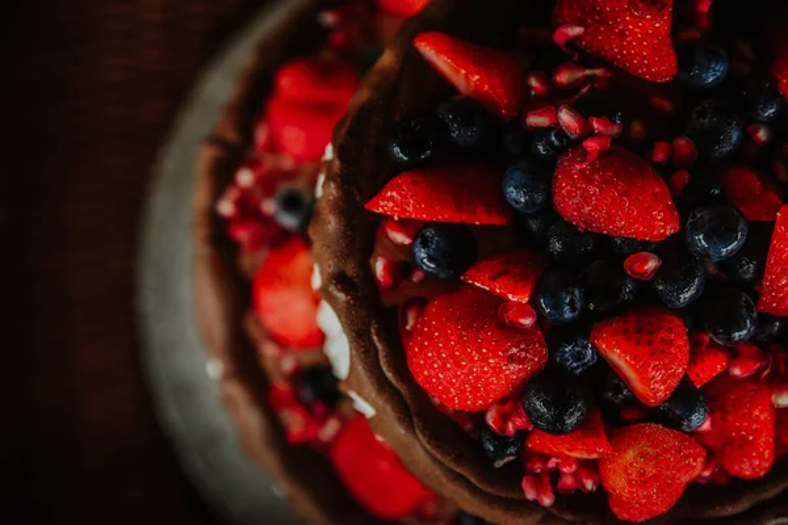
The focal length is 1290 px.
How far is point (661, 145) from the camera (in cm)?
30.0
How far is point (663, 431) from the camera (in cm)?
29.6
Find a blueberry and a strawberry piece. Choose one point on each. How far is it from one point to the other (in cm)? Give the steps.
Blueberry: pixel (444, 250), depth ≈ 29.7 cm
Strawberry piece: pixel (445, 196), depth ≈ 29.4 cm
Gap in the image plane ≈ 1.2 cm
Depth gap = 29.7 − 29.4 = 0.3 cm
Distance = √(gap in the image plane² + depth gap²) = √(1.2² + 0.3²) = 1.2 cm
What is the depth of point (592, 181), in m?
0.286
